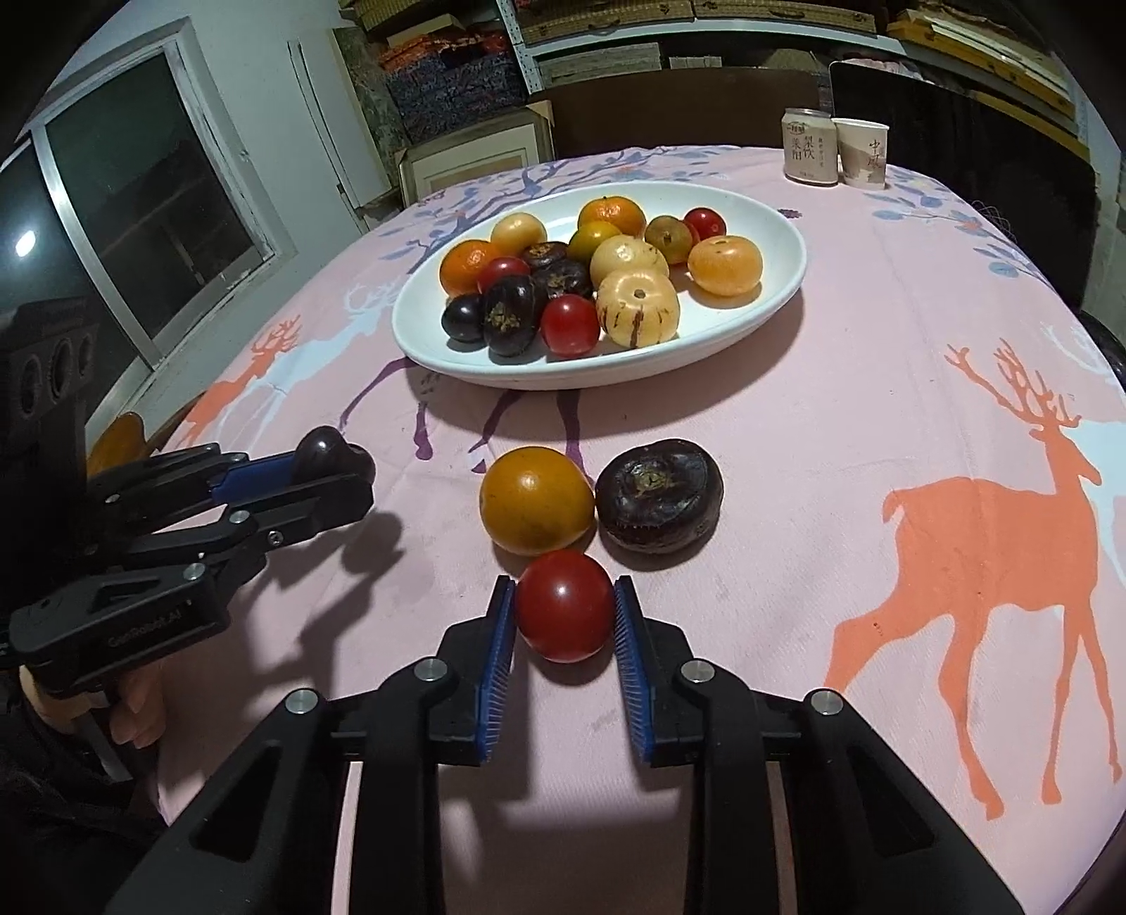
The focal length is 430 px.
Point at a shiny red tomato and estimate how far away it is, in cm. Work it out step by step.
Position in the image: (564, 595)
Edge pixels: (515, 606), (614, 606)
Apparent span = 614 − 515 = 99 px
Real span ≈ 2.6 cm
Depth = focal length × real span / apparent span = 430 × 2.6 / 99 = 11.3 cm
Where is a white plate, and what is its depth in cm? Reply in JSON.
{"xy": [729, 325], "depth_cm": 15.5}
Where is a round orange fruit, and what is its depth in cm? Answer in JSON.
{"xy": [619, 211], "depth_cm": 24.5}
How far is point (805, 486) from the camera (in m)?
0.144
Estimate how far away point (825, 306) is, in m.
0.204
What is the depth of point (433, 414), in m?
0.223
